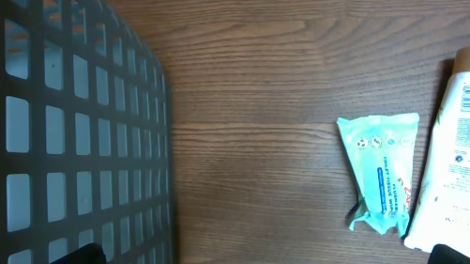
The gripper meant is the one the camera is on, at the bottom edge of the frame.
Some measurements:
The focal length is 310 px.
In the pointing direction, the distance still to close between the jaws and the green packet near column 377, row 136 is 22.0 centimetres.
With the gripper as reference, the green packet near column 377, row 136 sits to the right.
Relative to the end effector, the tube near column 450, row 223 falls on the right.
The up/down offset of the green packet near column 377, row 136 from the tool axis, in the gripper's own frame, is 5.1 centimetres down.
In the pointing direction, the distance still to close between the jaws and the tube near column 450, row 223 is 17.3 centimetres.
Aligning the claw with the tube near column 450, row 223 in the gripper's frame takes 19.2 centimetres right and 12.6 centimetres down.
